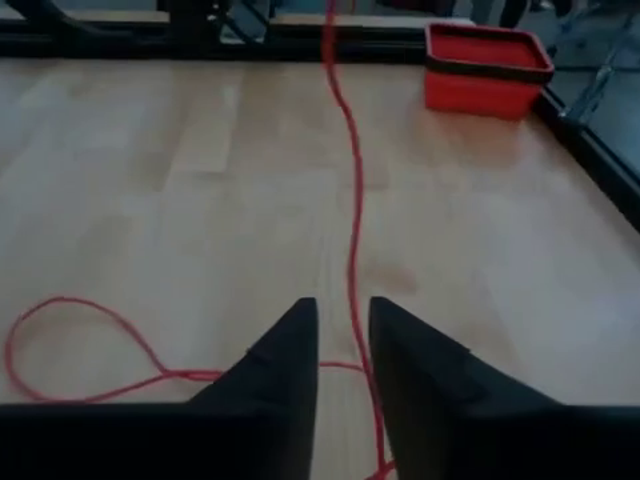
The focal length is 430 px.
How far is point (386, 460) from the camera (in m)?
0.188
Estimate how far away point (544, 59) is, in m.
0.397
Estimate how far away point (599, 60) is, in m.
2.524
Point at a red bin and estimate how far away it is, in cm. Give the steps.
Position in the image: (490, 66)
Endpoints: (426, 65), (551, 78)
Size in the image = sqrt((551 - 426)**2 + (78 - 65)**2) = 126 px
True size ~ 10.9 cm
Depth = focal length * true size / size in the image = 430 * 10.9 / 126 = 37.2 cm
